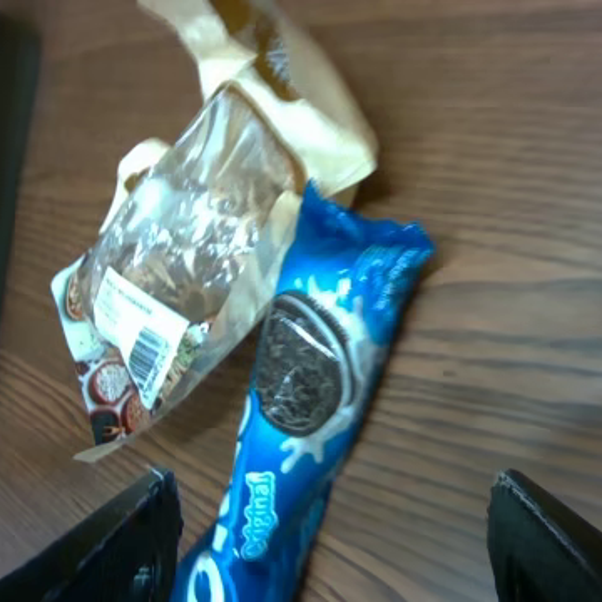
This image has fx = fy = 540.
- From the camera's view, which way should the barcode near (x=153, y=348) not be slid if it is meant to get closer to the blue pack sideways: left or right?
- Left
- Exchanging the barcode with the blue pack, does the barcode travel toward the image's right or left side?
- Right
